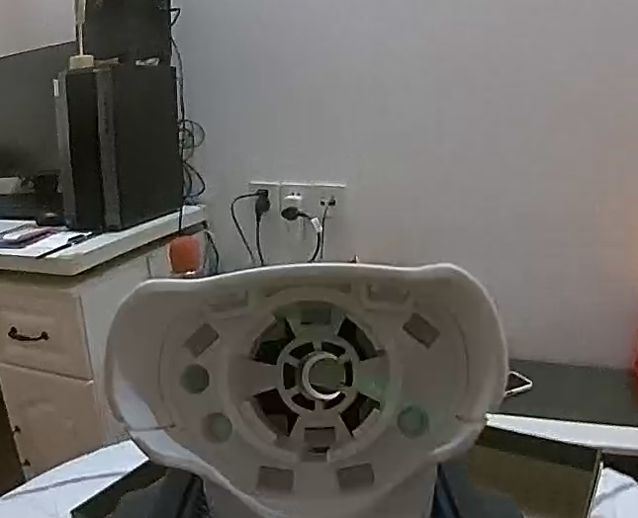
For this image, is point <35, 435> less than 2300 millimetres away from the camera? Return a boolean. true
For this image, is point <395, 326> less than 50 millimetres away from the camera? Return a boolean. false
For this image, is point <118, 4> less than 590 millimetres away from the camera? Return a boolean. false
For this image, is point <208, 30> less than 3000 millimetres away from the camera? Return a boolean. true
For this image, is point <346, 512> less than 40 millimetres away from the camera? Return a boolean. false
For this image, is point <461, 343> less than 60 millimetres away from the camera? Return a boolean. false
